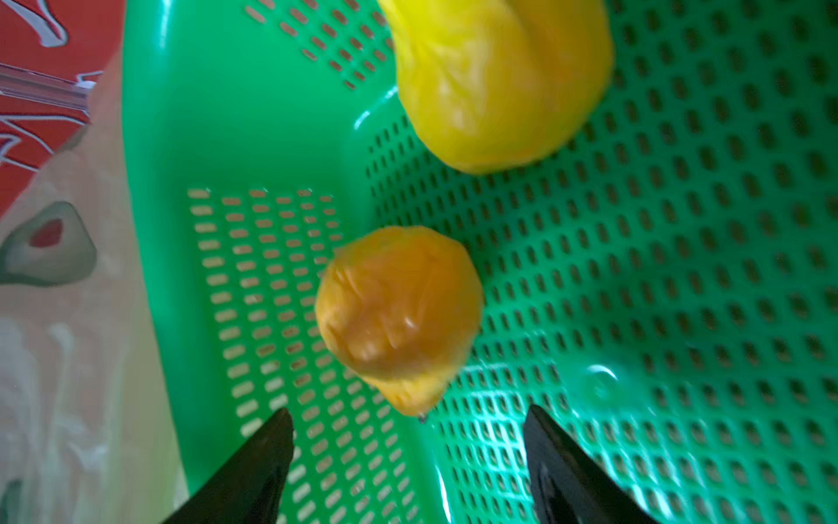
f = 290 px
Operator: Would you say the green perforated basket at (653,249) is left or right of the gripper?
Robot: Right.
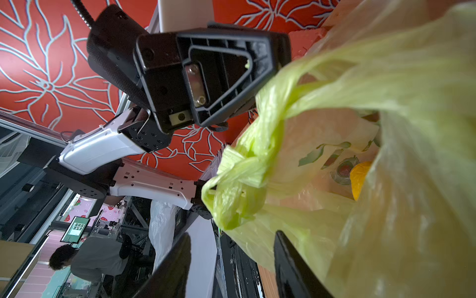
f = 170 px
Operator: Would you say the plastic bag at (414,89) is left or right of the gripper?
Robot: Right.
